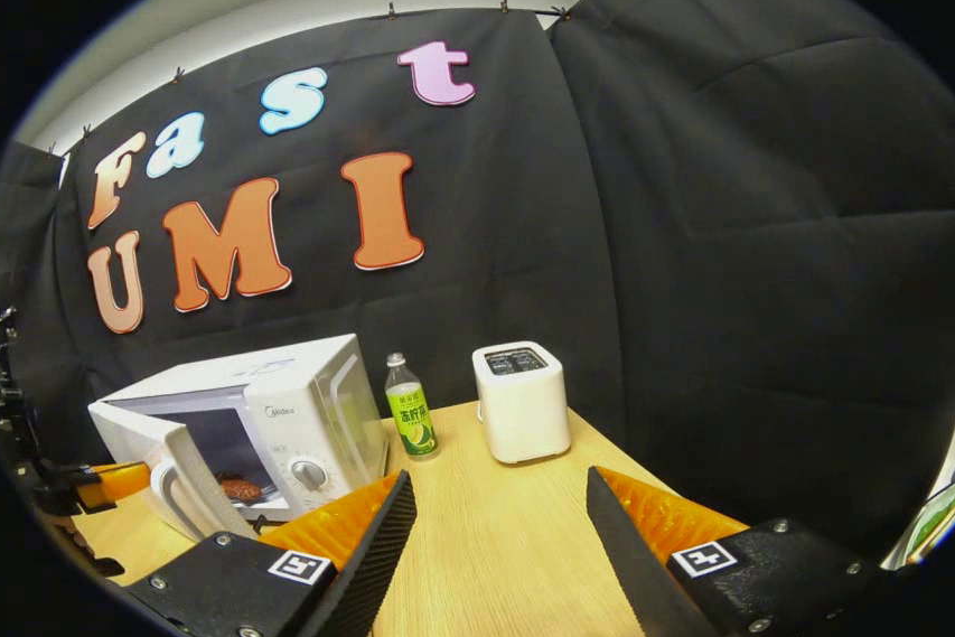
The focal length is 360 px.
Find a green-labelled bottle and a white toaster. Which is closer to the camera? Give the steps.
Green-labelled bottle: at (409, 419), depth ≈ 54.8 cm
White toaster: at (522, 401), depth ≈ 48.0 cm
Depths: 48.0 < 54.8
Closer to the camera: white toaster
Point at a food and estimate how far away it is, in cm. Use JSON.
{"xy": [237, 486], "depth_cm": 37.1}
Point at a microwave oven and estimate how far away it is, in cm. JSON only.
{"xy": [265, 410], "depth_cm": 30.5}
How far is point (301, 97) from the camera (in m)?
0.718
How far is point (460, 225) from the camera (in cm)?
84.9
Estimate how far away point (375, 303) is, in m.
0.823
